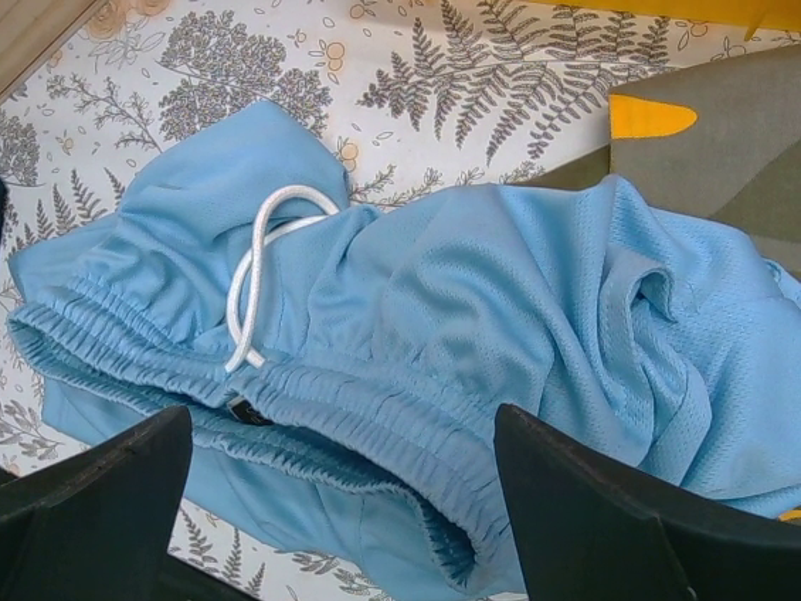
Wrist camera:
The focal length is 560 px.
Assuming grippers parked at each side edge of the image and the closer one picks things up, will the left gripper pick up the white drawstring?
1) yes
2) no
1
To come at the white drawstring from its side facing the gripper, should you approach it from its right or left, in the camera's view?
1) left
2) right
2
